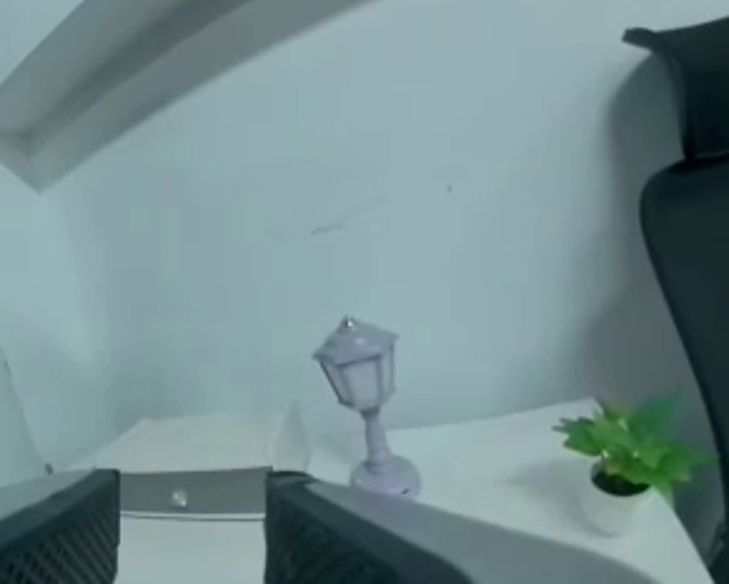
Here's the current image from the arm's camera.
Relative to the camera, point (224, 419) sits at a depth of 48.4cm.
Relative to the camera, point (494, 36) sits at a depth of 48.8cm.
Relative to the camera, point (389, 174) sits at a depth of 53.8cm.
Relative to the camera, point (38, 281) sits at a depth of 56.1cm.
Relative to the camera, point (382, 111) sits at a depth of 52.0cm.
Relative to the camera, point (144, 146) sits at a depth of 55.3cm.
